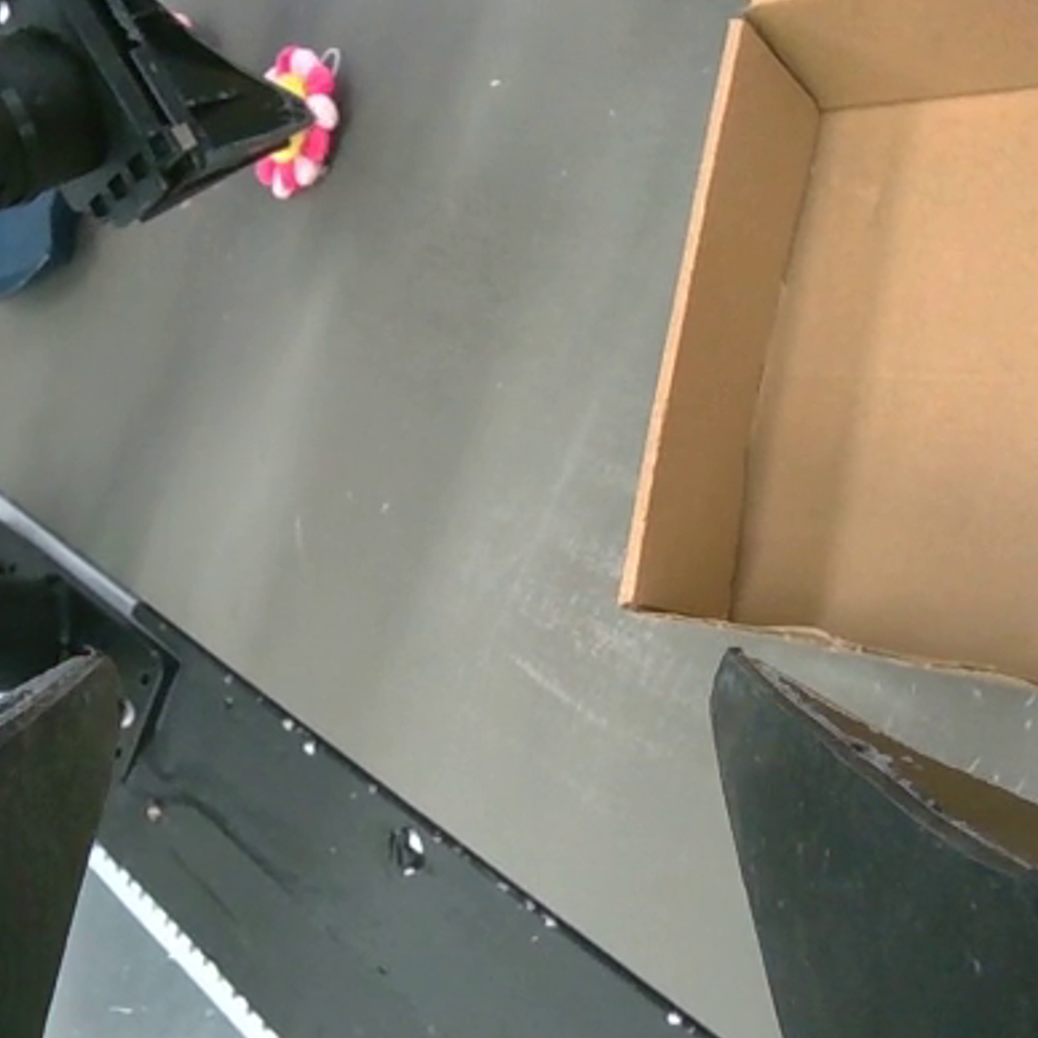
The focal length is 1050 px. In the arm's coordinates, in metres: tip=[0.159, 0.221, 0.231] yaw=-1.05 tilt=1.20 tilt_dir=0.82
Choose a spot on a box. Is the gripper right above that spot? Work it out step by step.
Box: at (972, 426)
Spot straight below the gripper: (855, 734)
Gap right in the image ~ 0.043 m
Gap up in the image ~ 0.089 m
Image right, in the arm's axes = (cos(yaw), sin(yaw)) = (cos(-1.05), sin(-1.05)) = (0.498, -0.867)
Image up, in the arm's axes = (-sin(yaw), cos(yaw)) = (0.867, 0.498)
Move = gap right * image right + gap up * image up = 0.043 * (0.498, -0.867) + 0.089 * (0.867, 0.498) = (0.099, 0.007) m
Target = tip + move = (0.159, 0.221) + (0.099, 0.007) = (0.258, 0.228) m
Length of the move = sqrt(0.099**2 + 0.007**2) = 0.099 m
Lined up (within 0.02 m)? 0.099 >= 0.02, so no
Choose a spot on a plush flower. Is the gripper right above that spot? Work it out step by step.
Plush flower: at (300, 70)
Spot straight below the gripper: (855, 734)
Gap right in the image ~ -0.220 m
Gap up in the image ~ 0.313 m
Image right, in the arm's axes = (cos(yaw), sin(yaw)) = (cos(-1.05), sin(-1.05)) = (0.498, -0.867)
Image up, in the arm's axes = (-sin(yaw), cos(yaw)) = (0.867, 0.498)
Move = gap right * image right + gap up * image up = -0.220 * (0.498, -0.867) + 0.313 * (0.867, 0.498) = (0.162, 0.347) m
Target = tip + move = (0.159, 0.221) + (0.162, 0.347) = (0.321, 0.568) m
Length of the move = sqrt(0.162**2 + 0.347**2) = 0.383 m
Lined up (within 0.02 m)? 0.383 >= 0.02, so no
